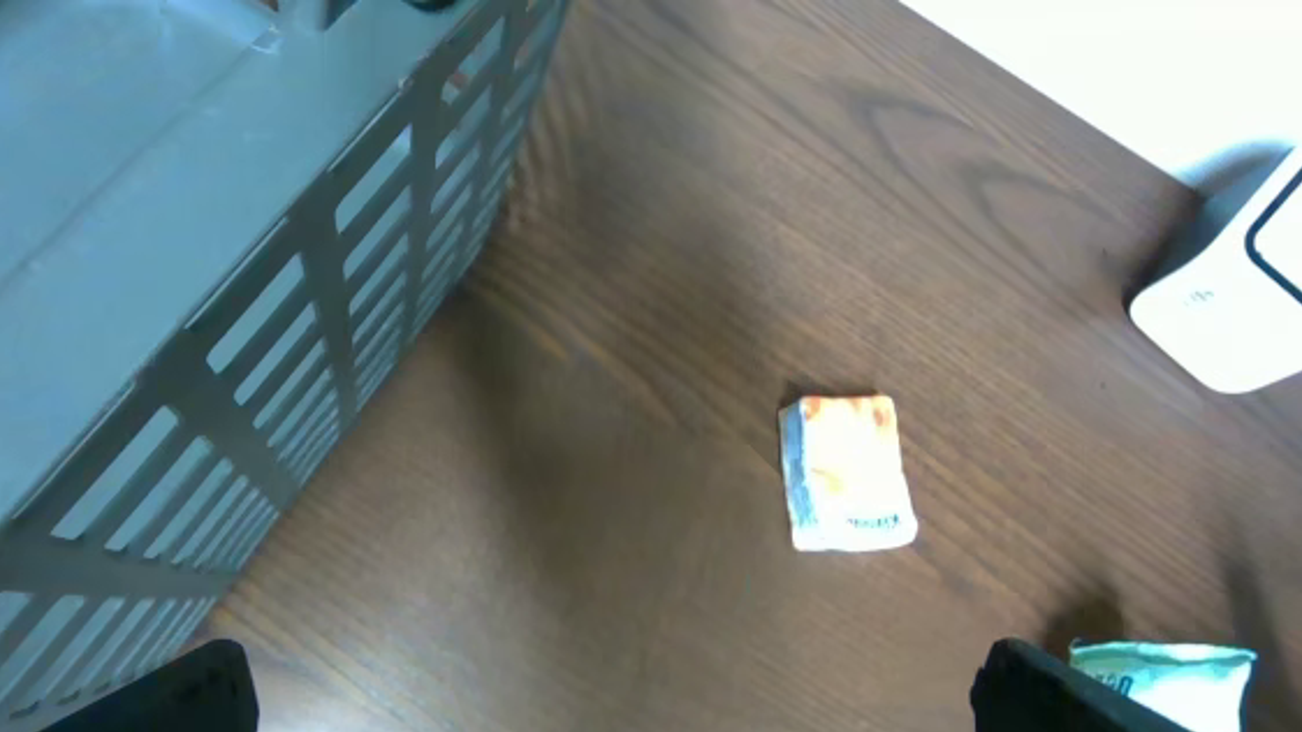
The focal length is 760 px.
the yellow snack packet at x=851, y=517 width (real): 56 mm
